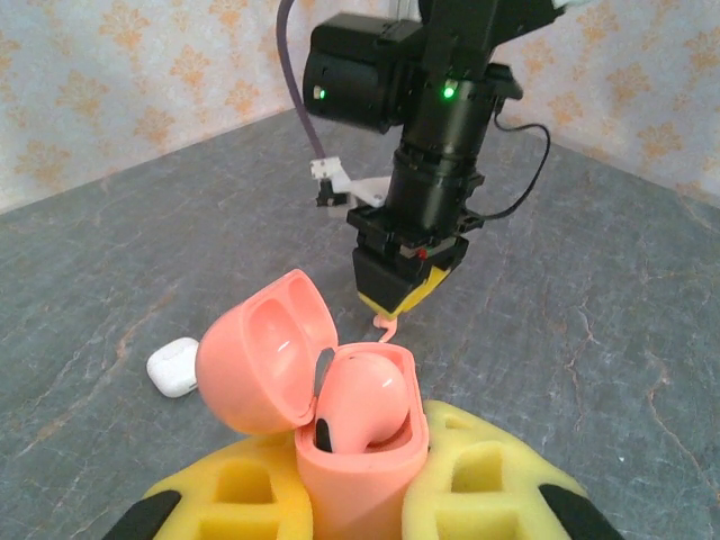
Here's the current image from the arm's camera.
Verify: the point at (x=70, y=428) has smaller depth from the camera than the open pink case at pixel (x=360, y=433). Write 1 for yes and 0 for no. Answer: 0
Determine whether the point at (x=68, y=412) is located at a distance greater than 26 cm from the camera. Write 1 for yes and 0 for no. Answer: 1
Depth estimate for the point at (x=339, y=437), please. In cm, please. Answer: 6.7
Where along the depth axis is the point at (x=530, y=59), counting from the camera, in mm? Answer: 703
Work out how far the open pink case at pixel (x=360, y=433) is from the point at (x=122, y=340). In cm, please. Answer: 38.2
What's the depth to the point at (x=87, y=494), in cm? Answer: 29.5
